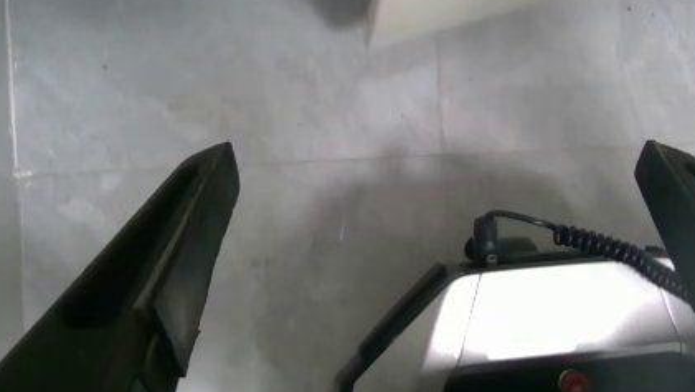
The distance between the camera and the grey floor tiles @ (288, 80) comes out to 73 cm.
Taking depth into account, the grey floor tiles @ (288, 80) and pixel (165, 149) are 18 cm apart.
Along the camera's viewing axis, pixel (436, 169) is 74 cm out.
The camera sees pixel (165, 149) at a depth of 73 cm.
Seen from the camera, pixel (614, 196) lies at a depth of 75 cm.
The estimated distance from pixel (184, 25) to pixel (436, 169) is 38 cm.
In camera coordinates, pixel (598, 391) has a depth of 51 cm.
In this photo, of pixel (420, 55) and pixel (487, 253), the more distant one is pixel (420, 55).
